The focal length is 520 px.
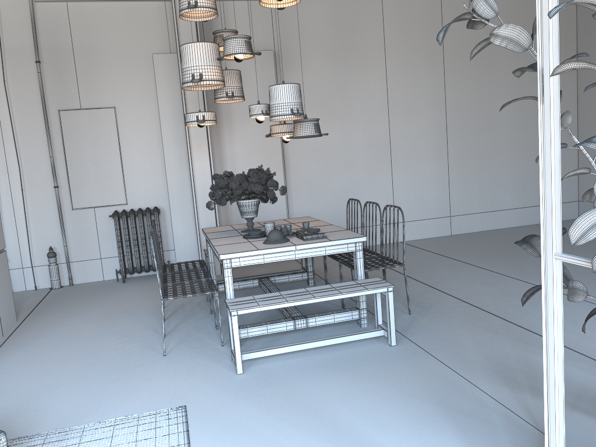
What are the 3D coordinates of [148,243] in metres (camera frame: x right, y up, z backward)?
(-2.11, -0.28, -7.30)

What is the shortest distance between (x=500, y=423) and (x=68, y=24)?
679 centimetres

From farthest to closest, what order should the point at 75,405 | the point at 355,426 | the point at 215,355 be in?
the point at 215,355 → the point at 75,405 → the point at 355,426

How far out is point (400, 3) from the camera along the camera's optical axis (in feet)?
25.8

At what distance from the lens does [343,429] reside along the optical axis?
2.83 metres

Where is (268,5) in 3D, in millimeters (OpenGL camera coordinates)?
(-292, 2167, -5132)

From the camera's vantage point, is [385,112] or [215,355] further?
[385,112]

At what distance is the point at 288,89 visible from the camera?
4.39 meters

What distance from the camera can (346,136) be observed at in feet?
25.8

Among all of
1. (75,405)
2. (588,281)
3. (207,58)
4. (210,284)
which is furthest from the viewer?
(588,281)

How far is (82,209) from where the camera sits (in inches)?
277

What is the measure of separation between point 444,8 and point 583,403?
6792 mm

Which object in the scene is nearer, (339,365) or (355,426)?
(355,426)

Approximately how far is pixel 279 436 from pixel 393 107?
620 cm

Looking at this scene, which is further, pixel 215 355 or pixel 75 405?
pixel 215 355

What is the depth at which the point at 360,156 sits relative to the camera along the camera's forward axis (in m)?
7.96

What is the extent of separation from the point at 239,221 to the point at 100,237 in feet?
6.28

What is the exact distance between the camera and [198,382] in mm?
3592

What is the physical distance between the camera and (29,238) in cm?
690

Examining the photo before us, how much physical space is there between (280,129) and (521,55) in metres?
5.24

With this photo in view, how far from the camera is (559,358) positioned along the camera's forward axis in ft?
5.37

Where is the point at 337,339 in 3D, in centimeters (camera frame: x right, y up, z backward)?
(31, -89, -397)

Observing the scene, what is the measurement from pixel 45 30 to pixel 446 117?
5926 millimetres
